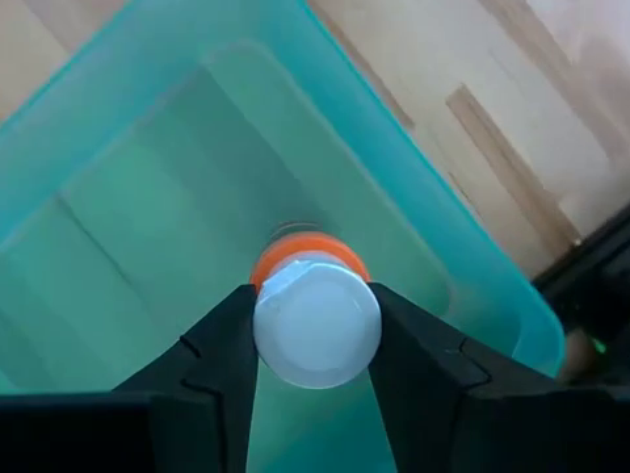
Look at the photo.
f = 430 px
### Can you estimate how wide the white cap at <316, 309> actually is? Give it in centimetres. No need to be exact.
Approximately 3 centimetres.

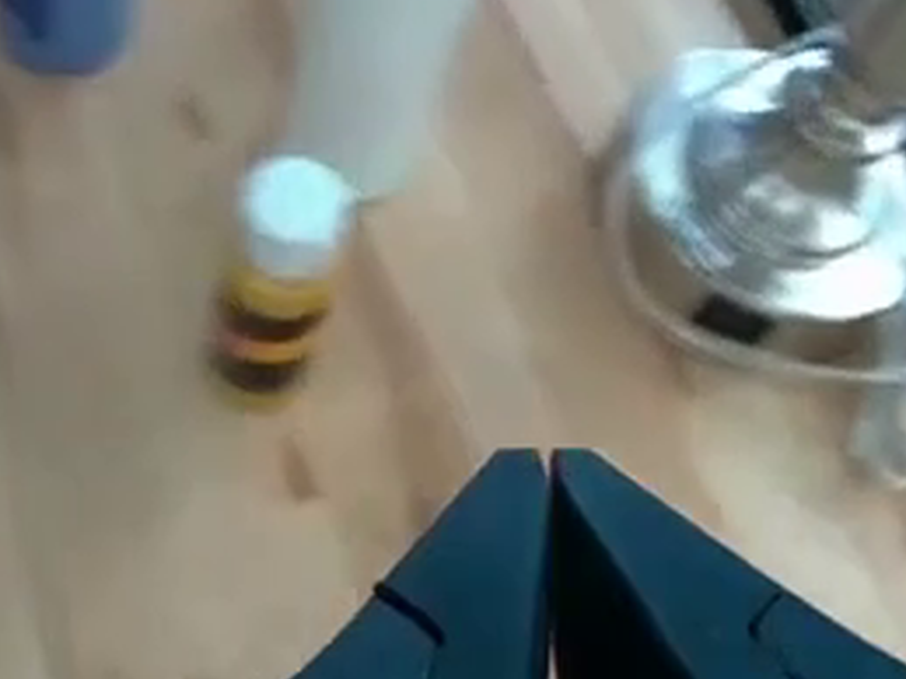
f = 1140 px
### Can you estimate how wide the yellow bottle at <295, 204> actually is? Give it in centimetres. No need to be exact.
Approximately 3 centimetres.

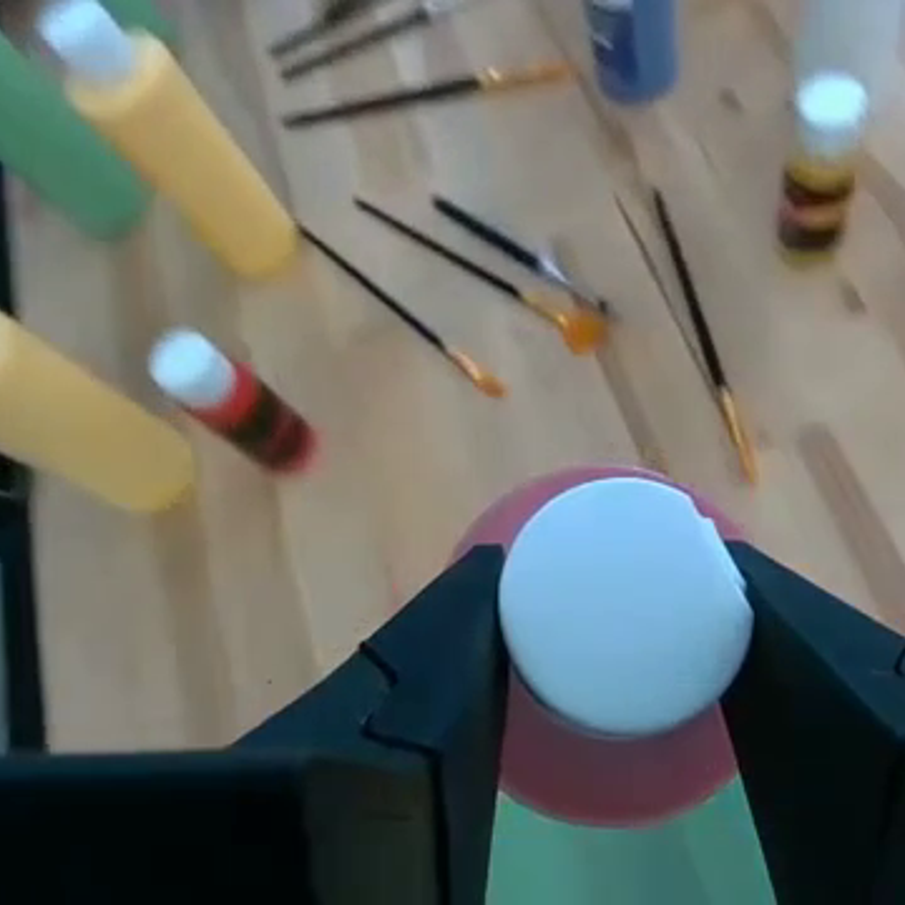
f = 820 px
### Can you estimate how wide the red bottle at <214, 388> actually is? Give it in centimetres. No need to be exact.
Approximately 3 centimetres.

